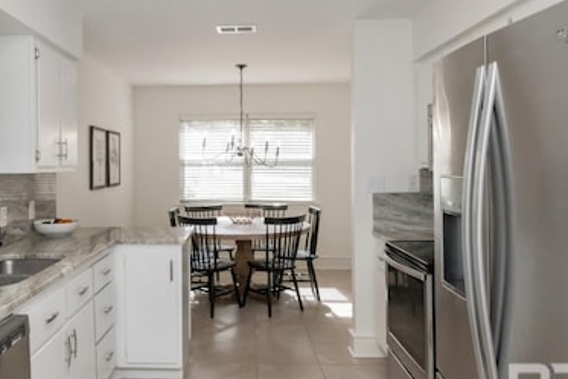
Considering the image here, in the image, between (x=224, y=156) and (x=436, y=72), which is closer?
(x=436, y=72)

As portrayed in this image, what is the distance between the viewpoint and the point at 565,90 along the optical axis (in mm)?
1292

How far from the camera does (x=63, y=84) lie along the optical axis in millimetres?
2946

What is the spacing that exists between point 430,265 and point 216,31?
2412mm

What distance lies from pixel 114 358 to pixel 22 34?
2047 mm

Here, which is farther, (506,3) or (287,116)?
(287,116)

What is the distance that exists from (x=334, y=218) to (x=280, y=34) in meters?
3.22

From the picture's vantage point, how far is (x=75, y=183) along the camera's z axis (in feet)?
13.7

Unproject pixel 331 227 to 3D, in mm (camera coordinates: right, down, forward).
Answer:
(585, 492, 6639)

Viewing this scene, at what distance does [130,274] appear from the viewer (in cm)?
303

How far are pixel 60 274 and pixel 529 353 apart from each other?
177 centimetres

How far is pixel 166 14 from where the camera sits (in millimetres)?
3270

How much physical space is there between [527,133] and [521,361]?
0.63 meters

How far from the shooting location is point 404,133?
145 inches

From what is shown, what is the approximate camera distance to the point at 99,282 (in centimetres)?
272

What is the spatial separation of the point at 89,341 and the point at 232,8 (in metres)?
2.26

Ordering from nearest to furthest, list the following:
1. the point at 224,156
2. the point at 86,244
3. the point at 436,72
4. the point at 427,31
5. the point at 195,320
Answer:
the point at 436,72
the point at 86,244
the point at 427,31
the point at 195,320
the point at 224,156

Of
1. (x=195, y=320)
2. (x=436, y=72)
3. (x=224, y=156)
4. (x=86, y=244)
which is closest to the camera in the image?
(x=436, y=72)

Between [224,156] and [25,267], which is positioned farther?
[224,156]

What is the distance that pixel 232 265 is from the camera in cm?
478

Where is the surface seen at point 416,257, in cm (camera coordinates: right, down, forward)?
(64, 34, 258)

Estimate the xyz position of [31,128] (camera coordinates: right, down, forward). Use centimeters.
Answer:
(-141, -34, 254)

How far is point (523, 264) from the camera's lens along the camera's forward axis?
1.44 m
